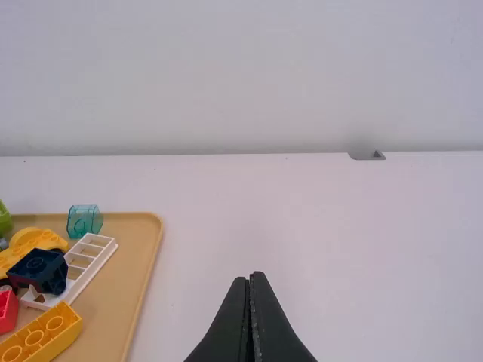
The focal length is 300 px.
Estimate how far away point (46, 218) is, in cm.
39.8
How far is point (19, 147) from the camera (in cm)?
57.2
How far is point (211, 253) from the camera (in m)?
0.35
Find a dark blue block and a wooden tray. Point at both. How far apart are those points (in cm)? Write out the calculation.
Dark blue block: at (41, 269), depth ≈ 26.8 cm
Wooden tray: at (108, 305), depth ≈ 29.1 cm
Offset across the image ≈ 6.6 cm
Depth offset = 29.1 − 26.8 = 2.3 cm
Distance = √(offset across the image² + depth offset²) = √(6.6² + 2.3²) = 7.0 cm
